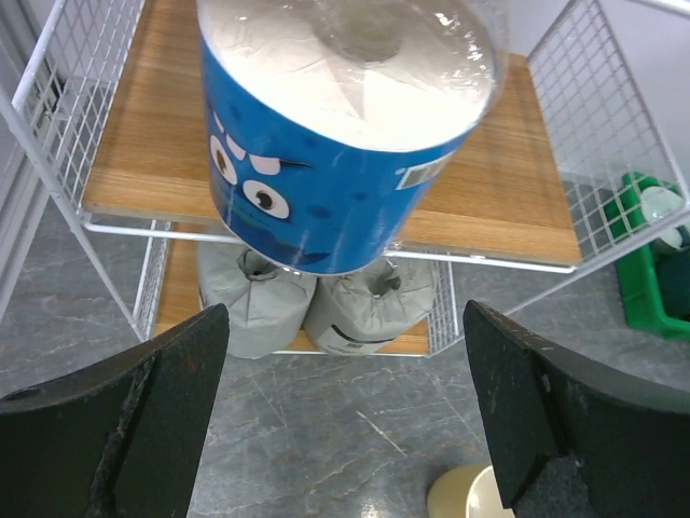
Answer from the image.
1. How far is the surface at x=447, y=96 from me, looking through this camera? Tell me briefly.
Maybe 14.1 centimetres.
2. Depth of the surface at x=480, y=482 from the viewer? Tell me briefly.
It's about 41.0 centimetres away.
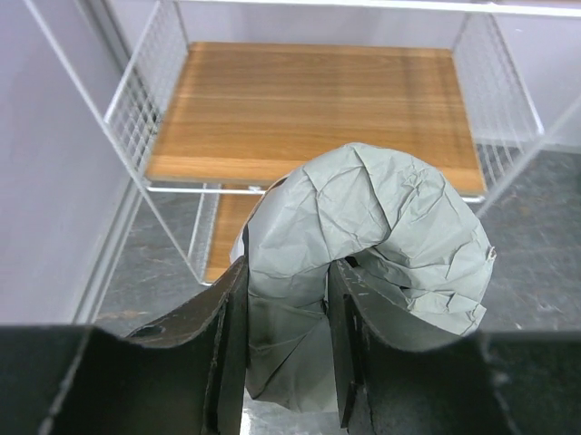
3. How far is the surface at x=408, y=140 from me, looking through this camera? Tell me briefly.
Maybe 32.1 centimetres.
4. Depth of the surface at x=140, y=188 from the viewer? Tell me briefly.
It's about 30.7 centimetres away.
